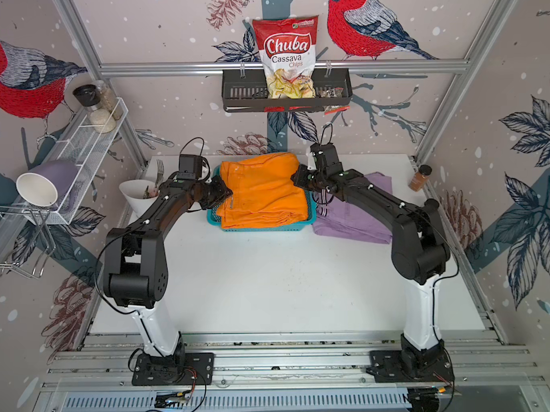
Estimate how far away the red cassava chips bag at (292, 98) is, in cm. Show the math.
Physical size ≈ 14.3 cm
Edges: (269, 98), (315, 97)
Size in the image = sqrt((315 - 269)^2 + (98 - 97)^2) = 46 px
Focal length ≈ 290 px
Distance from the camera = focal length * physical size / size in the image = 290 * 14.3 / 46 = 90.2 cm
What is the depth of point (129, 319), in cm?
55.3
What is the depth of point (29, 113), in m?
0.71
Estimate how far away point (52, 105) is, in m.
0.79
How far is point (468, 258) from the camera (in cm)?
99.5
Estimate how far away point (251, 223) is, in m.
0.91
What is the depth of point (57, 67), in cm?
80.5
